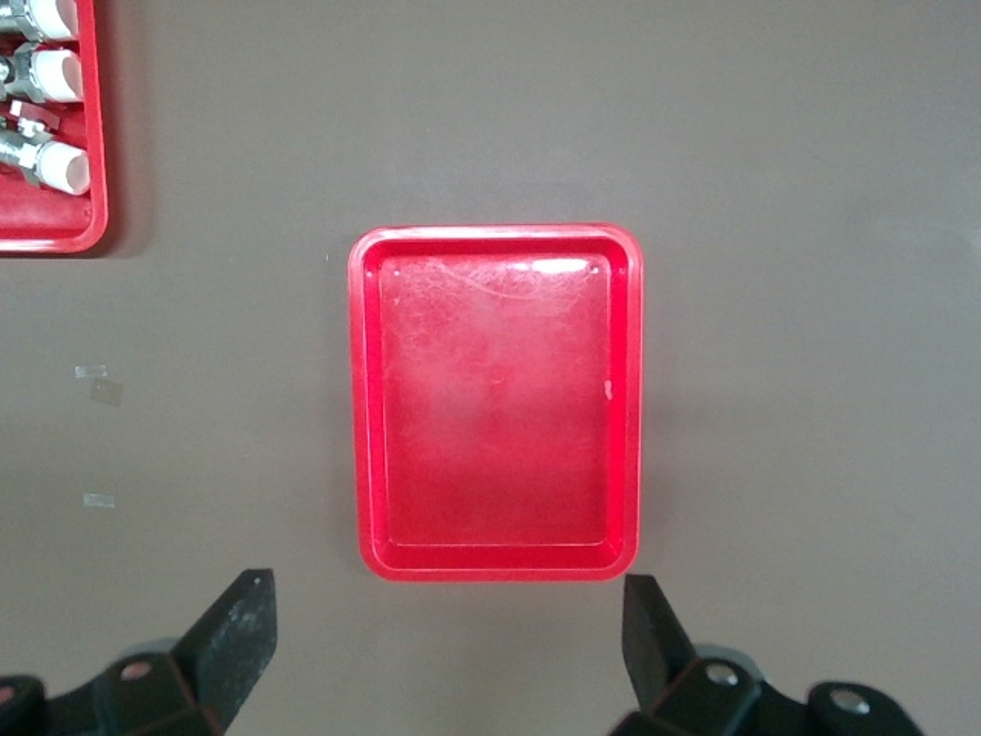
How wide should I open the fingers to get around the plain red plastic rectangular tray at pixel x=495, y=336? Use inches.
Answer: ~10.4in.
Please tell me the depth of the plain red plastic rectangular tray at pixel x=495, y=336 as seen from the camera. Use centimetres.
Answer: ~56.9cm.
